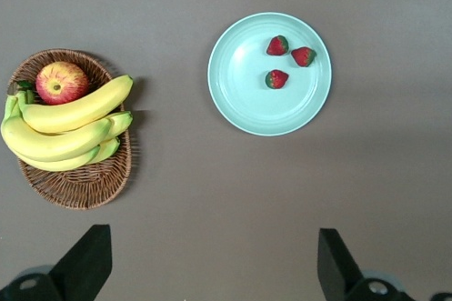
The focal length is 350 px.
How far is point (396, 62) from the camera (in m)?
0.58
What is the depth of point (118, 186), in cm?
61.1
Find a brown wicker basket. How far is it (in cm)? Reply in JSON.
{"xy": [85, 187], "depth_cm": 63.3}
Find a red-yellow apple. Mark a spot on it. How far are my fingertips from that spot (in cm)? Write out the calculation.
Where the fingertips would meet: at (215, 248), depth ≈ 16.4 cm
Red-yellow apple: at (62, 83), depth ≈ 54.4 cm
Forward = object depth − fingertip depth = 54.4 − 16.4 = 38.0 cm
Right of the fingertips ≈ -26.1 cm
Down from the fingertips ≈ -11.1 cm
Distance = √(forward² + right² + down²) = √(38.0² + (-26.1)² + (-11.1)²) = 47.4 cm
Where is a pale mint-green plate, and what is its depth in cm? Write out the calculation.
Position in the image: (259, 110)
Edge pixels: (207, 74), (331, 74)
Size in pixels = 331 − 207 = 124 px
Actual size ≈ 20.0 cm
Distance from the camera = focal length × actual size / size in pixels = 350 × 20.0 / 124 = 56.5 cm
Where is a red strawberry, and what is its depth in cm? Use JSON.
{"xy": [276, 78], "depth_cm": 56.4}
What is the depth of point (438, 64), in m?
0.57
